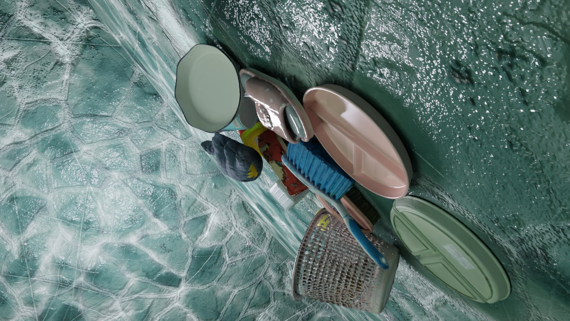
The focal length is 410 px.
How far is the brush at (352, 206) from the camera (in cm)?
87.5
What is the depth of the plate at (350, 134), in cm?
66.3
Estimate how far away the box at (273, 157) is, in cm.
100.3
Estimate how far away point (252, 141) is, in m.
1.084
